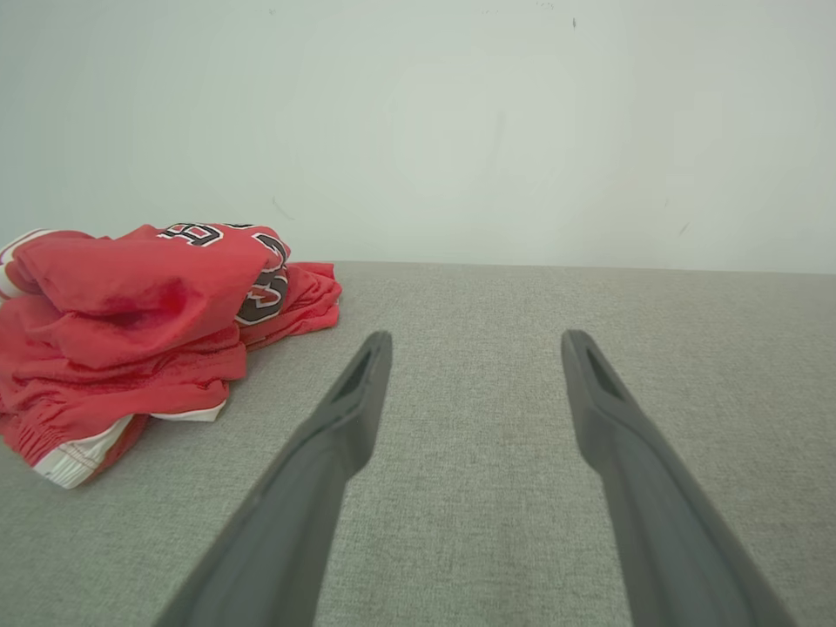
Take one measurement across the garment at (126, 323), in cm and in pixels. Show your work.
Real size ≈ 12.0 cm
Edge pixels: (82, 233), (173, 420)
Apparent size = √((173 − 82)² + (420 − 233)²) = 208 px
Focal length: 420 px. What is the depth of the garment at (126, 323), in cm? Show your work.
Depth = focal length × real size / apparent size = 420 × 12.0 / 208 = 24.2 cm
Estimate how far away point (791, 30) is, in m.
0.473
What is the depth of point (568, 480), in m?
0.218
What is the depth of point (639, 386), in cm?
27.3
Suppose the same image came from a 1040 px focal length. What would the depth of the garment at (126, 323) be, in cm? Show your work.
Depth = focal length × real size / apparent size = 1040 × 12.0 / 208 = 60.0 cm
